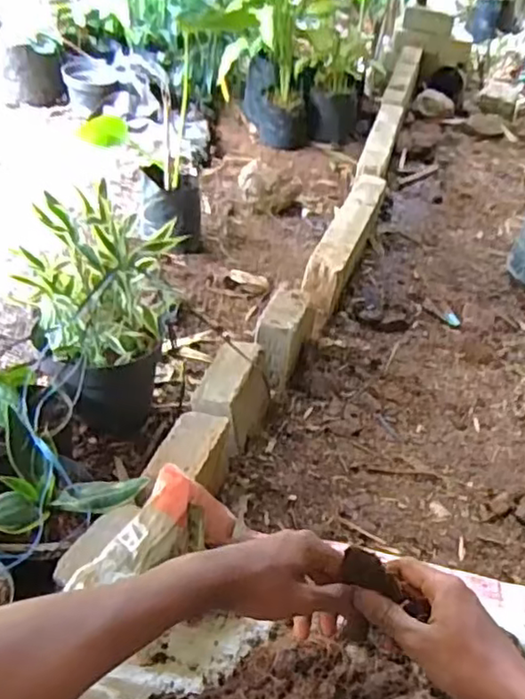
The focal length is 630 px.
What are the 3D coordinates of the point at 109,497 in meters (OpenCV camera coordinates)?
(-0.209, 0.212, 0.860)

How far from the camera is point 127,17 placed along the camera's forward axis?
8.266 ft

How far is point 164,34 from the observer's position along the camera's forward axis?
2.695 m

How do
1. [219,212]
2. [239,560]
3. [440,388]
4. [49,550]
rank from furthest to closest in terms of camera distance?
[219,212]
[440,388]
[49,550]
[239,560]

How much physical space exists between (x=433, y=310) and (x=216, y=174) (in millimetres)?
939

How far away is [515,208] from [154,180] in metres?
1.220

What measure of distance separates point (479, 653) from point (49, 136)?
2277mm

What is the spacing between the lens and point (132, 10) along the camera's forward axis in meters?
2.553

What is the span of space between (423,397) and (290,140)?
142.7cm

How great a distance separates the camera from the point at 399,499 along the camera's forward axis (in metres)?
1.091

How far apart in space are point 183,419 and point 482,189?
172.8 cm

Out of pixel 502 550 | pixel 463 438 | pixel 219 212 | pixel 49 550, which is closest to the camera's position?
pixel 49 550

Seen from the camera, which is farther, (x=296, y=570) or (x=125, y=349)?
(x=125, y=349)

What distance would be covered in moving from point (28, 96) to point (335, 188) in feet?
3.507

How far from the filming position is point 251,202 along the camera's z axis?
2.097m

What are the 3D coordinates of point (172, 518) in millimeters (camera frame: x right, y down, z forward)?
(-120, 234, 829)

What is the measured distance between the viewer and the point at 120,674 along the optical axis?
71.3 cm

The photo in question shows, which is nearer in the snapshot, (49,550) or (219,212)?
(49,550)

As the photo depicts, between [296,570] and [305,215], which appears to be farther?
[305,215]

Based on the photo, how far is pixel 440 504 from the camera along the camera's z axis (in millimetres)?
1089

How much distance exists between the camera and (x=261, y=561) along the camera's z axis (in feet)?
1.375

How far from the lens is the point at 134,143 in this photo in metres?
2.343

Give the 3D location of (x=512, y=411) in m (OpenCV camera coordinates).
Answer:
(0.542, 0.146, 1.352)
